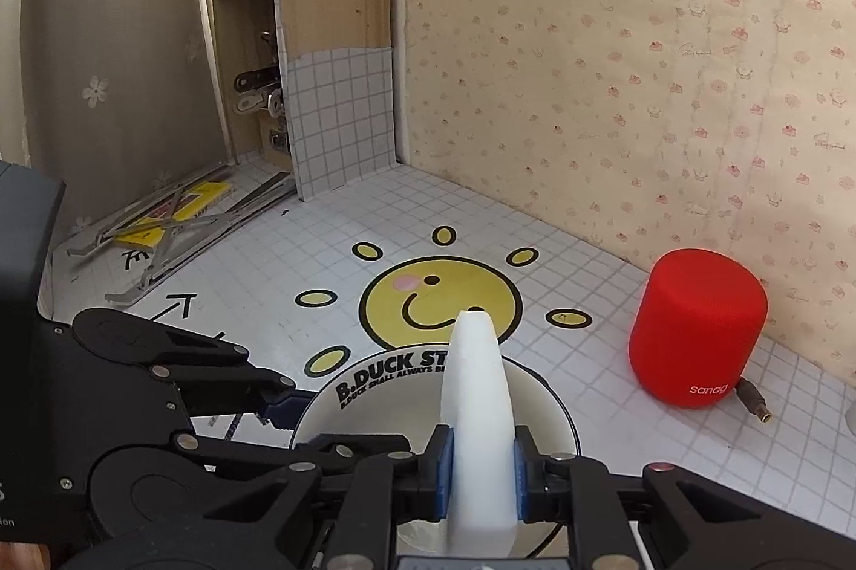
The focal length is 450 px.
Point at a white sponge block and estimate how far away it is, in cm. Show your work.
Location: (475, 401)
Opposite edges: (454, 435), (513, 433)
Span in the image = sqrt((513 - 454)^2 + (435 - 433)^2) = 59 px
True span: about 1.7 cm
Depth = focal length * true span / span in the image = 450 * 1.7 / 59 = 13.0 cm
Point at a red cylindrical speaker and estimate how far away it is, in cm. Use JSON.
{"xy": [700, 319], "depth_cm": 22.5}
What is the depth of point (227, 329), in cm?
30.6
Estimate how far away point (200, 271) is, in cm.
36.0
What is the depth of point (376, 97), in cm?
45.6
